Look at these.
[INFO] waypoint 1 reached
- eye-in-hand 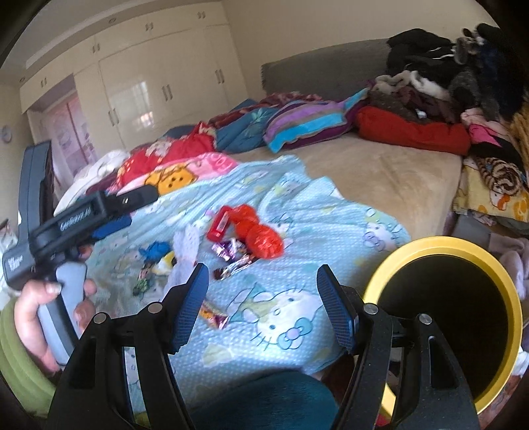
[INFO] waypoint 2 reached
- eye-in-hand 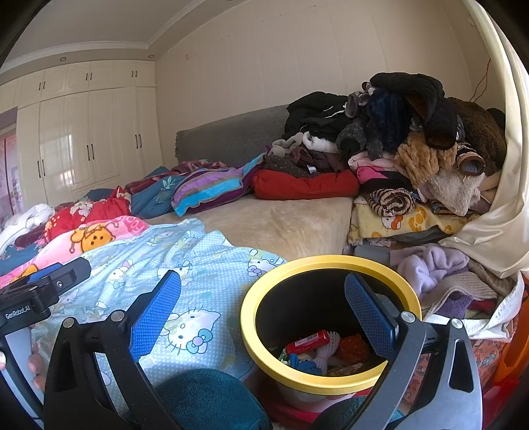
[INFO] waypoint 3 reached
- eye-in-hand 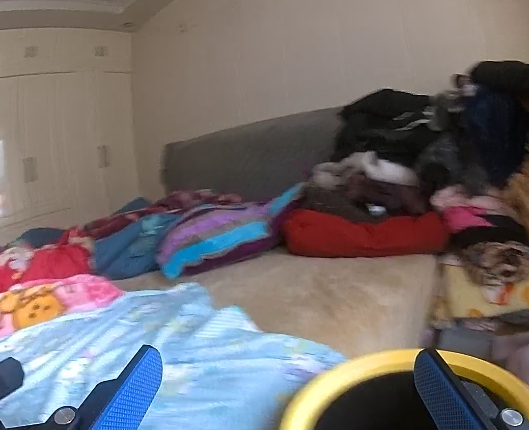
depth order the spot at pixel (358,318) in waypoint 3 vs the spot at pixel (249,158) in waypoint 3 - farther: The spot at pixel (249,158) in waypoint 3.
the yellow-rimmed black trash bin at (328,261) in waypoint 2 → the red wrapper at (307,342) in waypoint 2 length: 176 mm.
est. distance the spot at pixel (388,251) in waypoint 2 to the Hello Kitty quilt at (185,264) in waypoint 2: 770 mm.
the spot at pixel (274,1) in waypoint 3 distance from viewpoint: 1911 mm.
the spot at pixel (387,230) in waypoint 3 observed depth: 875 mm.
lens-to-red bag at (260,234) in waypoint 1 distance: 299 mm.
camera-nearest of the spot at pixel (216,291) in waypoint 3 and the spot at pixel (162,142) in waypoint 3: The spot at pixel (216,291) in waypoint 3.
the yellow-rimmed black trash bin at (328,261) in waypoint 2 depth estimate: 377 mm.
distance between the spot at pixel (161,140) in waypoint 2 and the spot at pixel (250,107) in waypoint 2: 1827 mm.
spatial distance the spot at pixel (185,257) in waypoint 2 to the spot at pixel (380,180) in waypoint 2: 813 mm.
